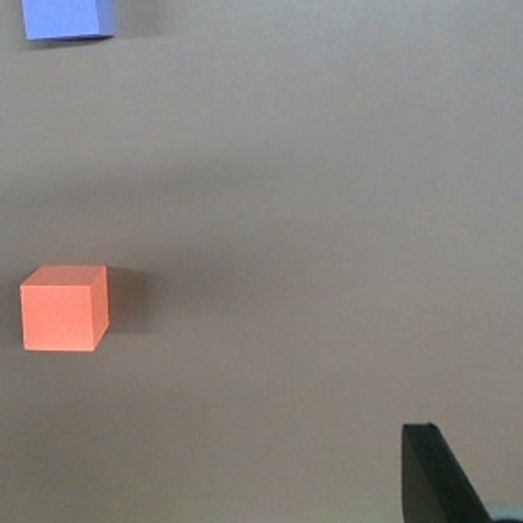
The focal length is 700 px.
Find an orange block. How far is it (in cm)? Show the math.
Position in the image: (62, 297)
Endpoints: (22, 308), (106, 308)
Size in the image = 106 - 22 = 84 px
Real size ≈ 7.4 cm
Distance from the camera = focal length * real size / size in the image = 700 * 7.4 / 84 = 61.7 cm
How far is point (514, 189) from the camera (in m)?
0.622
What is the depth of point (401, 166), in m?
0.623
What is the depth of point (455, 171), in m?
0.622
